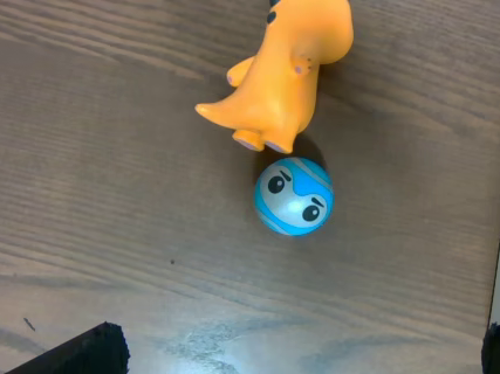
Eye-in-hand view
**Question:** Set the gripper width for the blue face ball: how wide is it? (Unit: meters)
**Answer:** 0.055 m

